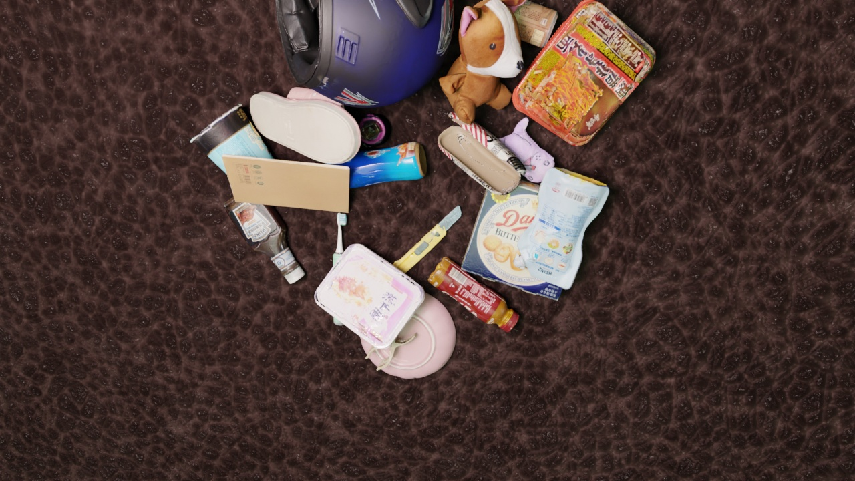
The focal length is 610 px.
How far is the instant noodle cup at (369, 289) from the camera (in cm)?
112.1
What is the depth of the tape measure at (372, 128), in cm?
106.5
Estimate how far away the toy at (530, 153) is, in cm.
102.7
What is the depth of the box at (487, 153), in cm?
101.7
